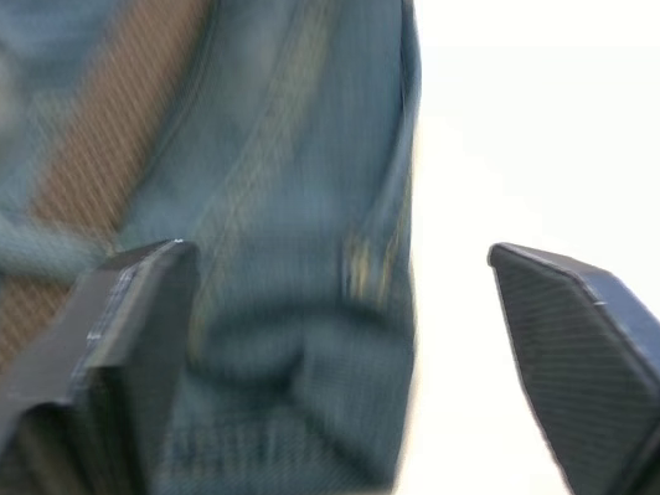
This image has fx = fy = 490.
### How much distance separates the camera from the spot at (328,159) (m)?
approximately 0.157 meters

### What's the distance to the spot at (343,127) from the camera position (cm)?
approximately 16.4 centimeters

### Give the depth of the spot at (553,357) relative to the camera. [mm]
approximately 78 millimeters

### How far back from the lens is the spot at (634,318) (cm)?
approximately 6.7 centimeters

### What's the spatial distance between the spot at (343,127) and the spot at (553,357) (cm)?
approximately 10.9 centimeters

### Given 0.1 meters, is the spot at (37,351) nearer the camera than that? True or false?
true

